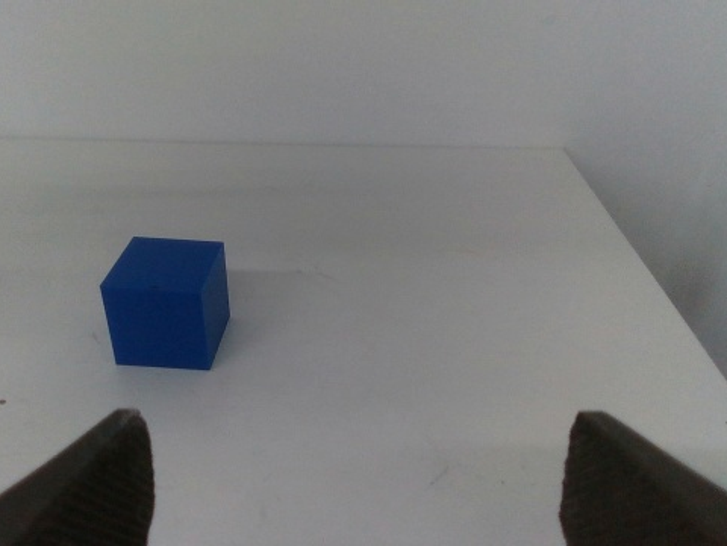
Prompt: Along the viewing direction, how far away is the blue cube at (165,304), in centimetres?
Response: ~33.2 centimetres.

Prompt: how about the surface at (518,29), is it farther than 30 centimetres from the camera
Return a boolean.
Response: True

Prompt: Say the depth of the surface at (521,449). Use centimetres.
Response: ~32.2 centimetres.

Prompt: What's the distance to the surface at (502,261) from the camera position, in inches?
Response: ~18.5 inches.

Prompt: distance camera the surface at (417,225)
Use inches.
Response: ~20.1 inches.

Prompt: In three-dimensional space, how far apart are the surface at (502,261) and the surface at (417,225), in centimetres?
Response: ~7.3 centimetres.

